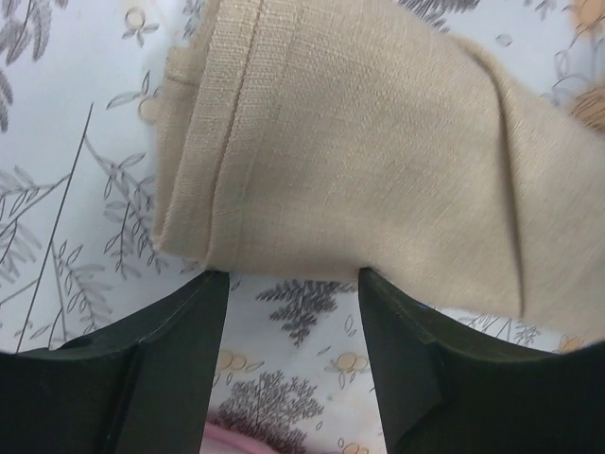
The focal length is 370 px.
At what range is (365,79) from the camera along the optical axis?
4.74 inches

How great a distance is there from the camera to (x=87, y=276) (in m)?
0.141

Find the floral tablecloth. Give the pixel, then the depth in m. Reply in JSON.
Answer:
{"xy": [57, 104], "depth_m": 0.120}

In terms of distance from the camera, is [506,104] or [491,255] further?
[491,255]

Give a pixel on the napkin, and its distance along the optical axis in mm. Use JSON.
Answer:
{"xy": [359, 161], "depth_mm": 133}

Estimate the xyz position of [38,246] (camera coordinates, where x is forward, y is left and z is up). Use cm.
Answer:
(13.4, 9.4, -0.6)

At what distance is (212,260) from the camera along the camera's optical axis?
5.53 inches

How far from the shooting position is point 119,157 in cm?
12.9

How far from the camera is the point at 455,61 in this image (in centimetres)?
12.9

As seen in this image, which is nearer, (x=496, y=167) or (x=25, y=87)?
(x=25, y=87)

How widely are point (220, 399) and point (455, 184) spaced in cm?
14.0

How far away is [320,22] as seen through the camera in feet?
0.366

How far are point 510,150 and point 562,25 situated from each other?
0.055 m

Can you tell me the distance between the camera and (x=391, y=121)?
0.420ft

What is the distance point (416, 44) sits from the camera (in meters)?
0.122

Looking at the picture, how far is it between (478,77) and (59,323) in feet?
0.608

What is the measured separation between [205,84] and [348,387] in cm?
15.3

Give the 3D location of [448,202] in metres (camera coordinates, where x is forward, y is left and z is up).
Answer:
(0.146, -0.061, 0.011)
